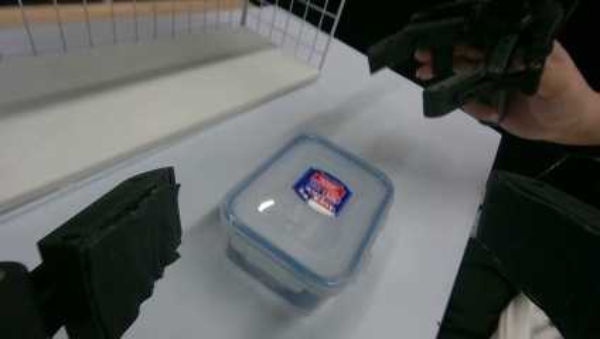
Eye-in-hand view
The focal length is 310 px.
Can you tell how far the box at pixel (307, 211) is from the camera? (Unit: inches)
Approx. 7.9 inches.
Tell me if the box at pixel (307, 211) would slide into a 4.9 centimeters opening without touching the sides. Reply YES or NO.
NO.
